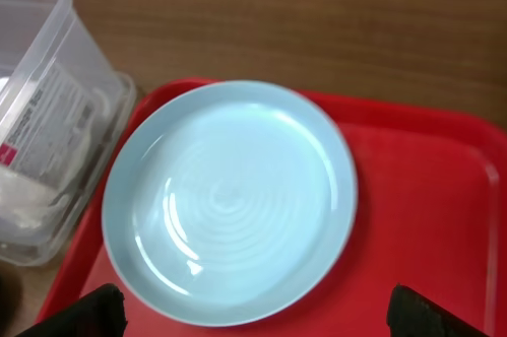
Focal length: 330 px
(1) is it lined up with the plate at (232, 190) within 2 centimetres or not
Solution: No
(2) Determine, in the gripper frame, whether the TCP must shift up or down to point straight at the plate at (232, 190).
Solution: down
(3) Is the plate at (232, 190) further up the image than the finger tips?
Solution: Yes
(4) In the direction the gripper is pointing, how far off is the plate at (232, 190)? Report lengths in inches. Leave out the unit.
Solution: 6.2
